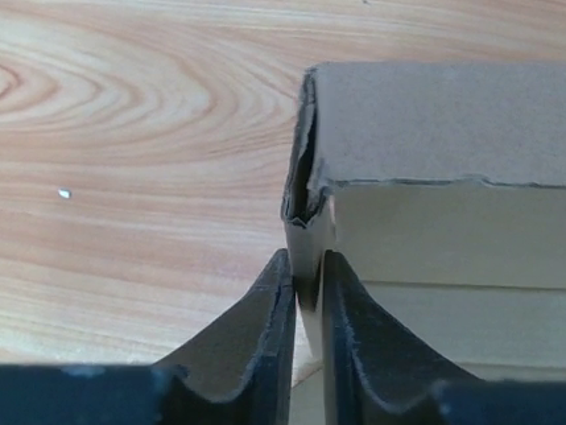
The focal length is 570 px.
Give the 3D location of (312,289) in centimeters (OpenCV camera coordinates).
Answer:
(0.7, 1.9, 13.9)

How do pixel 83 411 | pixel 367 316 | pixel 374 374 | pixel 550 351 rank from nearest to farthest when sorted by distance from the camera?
pixel 83 411
pixel 374 374
pixel 367 316
pixel 550 351

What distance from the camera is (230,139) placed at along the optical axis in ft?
0.76

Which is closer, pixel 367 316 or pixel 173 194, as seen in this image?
pixel 367 316

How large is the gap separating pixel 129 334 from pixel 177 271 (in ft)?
0.10

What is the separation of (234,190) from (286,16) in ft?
0.25

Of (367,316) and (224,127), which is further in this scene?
(224,127)

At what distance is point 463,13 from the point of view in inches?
8.81

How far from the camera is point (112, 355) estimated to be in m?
0.23

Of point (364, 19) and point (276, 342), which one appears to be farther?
point (364, 19)

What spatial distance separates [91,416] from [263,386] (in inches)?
1.71

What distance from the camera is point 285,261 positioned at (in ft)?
0.43

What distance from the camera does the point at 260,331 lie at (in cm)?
9.2

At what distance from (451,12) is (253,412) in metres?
0.20

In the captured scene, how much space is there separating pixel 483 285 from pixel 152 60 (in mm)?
160

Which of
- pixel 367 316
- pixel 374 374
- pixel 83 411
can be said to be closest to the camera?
pixel 83 411

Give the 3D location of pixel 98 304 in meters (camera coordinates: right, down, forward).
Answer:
(-0.074, 0.037, 0.235)

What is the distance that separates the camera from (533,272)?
0.20 metres

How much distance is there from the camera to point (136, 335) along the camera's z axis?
233 millimetres

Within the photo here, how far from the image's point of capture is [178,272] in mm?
232

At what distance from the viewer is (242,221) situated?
230 millimetres

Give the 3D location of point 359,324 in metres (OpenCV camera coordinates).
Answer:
(0.013, 0.019, 0.096)

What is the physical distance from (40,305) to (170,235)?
0.200ft
